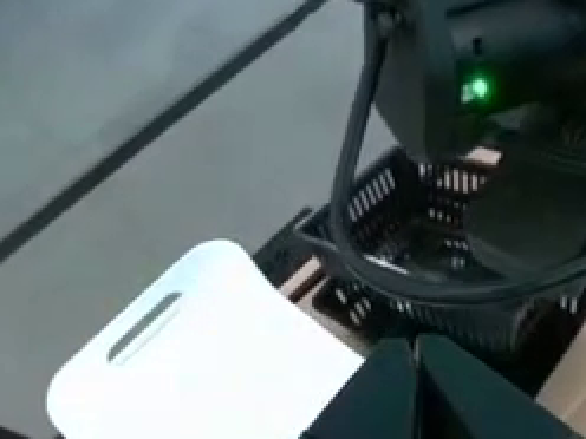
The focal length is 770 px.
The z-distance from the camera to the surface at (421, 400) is 3.4 in.
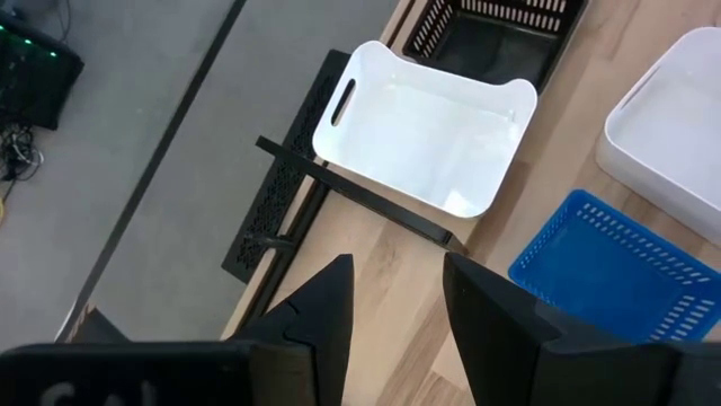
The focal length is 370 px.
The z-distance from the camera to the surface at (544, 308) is 2.7 in.
